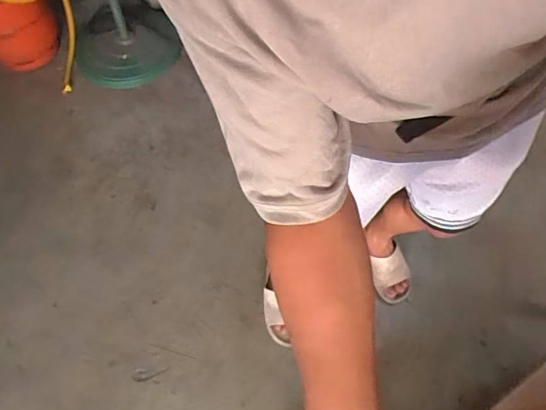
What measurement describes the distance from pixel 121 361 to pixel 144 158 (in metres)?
0.693

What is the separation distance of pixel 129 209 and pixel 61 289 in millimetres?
341

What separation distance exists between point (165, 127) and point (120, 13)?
509 millimetres

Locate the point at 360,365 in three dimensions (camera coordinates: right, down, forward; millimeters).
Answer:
(70, 131, 374)

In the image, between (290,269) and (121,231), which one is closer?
(290,269)

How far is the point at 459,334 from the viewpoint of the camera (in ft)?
4.488

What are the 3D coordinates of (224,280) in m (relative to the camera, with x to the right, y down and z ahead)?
(-0.155, 0.233, 1.361)

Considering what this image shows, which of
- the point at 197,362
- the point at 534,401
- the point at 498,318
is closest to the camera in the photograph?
the point at 534,401

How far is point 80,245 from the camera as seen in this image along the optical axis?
1452 mm

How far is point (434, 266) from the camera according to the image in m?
1.455

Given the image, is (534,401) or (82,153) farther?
(82,153)

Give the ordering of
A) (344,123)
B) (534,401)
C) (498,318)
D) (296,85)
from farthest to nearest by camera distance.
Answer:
(498,318)
(534,401)
(344,123)
(296,85)

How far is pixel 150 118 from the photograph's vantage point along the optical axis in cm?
162.1

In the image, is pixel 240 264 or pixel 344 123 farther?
pixel 240 264

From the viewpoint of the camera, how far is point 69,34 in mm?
1691

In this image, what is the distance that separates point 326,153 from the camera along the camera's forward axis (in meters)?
0.355

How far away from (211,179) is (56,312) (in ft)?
2.186

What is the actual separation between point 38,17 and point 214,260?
4.099 feet

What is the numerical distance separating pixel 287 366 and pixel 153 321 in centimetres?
43.0

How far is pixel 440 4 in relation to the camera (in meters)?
0.288

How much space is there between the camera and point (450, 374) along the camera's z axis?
51.59 inches

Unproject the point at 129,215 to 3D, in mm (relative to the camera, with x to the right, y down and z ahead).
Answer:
(-511, 37, 1490)

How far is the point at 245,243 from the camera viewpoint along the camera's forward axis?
1398 mm
